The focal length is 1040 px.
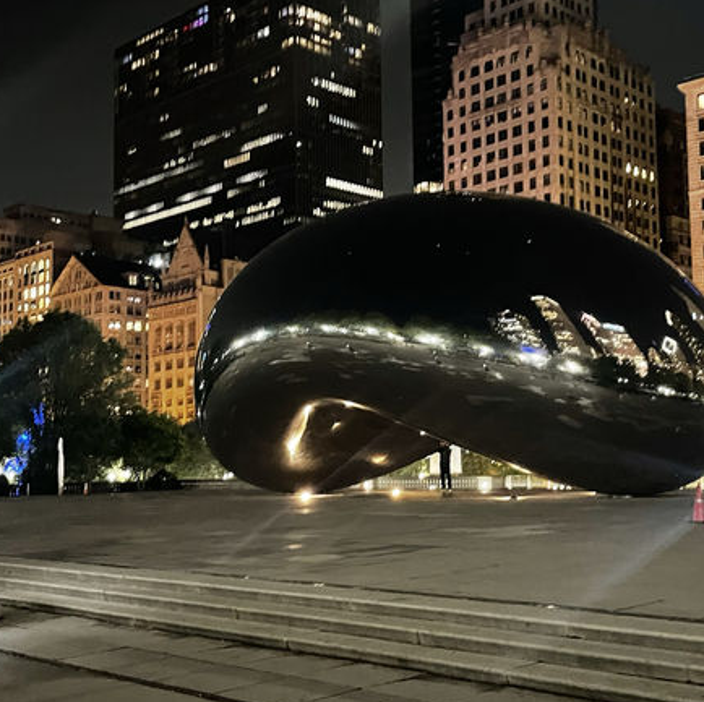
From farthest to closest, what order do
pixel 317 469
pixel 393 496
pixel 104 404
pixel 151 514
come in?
pixel 104 404
pixel 393 496
pixel 151 514
pixel 317 469

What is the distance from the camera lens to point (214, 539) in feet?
60.8

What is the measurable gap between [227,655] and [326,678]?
4.73 ft

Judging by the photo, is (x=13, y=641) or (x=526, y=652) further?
(x=13, y=641)

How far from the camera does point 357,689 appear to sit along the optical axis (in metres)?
7.75

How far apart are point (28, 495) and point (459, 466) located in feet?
90.3

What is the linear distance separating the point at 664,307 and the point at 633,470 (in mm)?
2594

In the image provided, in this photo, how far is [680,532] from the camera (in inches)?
652

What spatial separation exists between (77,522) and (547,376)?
50.0 feet

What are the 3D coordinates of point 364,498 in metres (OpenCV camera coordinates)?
(0.40, 4.81, 33.85)

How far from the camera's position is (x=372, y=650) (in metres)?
8.77

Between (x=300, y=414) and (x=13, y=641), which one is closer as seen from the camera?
(x=13, y=641)

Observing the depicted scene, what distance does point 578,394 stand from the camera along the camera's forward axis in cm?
1452

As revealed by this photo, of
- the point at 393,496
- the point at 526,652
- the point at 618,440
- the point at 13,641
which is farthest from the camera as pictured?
the point at 393,496

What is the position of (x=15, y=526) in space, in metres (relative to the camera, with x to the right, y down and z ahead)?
(-8.07, 4.22, 25.54)

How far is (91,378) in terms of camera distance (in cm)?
6947

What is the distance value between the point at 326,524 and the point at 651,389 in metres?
8.78

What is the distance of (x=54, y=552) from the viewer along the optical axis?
16923 mm

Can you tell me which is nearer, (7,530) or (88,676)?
(88,676)

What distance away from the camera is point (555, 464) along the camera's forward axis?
15.6m

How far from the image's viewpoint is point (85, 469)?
6704 centimetres

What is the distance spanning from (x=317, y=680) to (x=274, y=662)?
863 mm

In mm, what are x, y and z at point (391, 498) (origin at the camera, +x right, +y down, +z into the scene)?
(1296, 4796, 33699)
